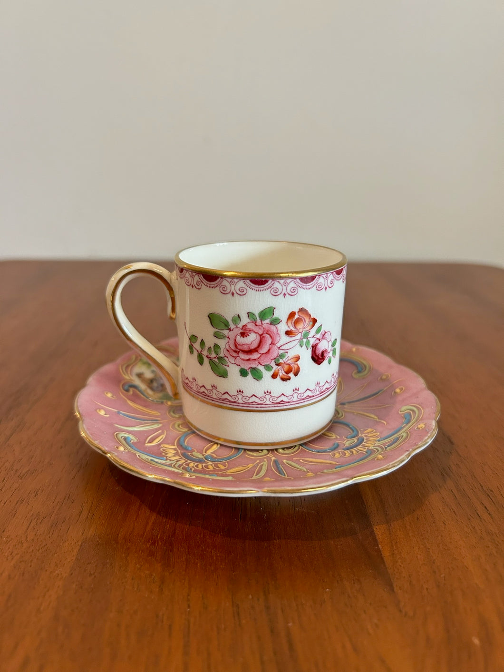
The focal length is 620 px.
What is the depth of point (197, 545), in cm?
17.2
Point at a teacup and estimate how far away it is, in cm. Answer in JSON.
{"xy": [248, 337], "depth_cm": 19.9}
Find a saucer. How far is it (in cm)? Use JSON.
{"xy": [295, 470], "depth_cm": 19.7}
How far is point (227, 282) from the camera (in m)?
0.194
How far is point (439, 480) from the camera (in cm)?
19.8
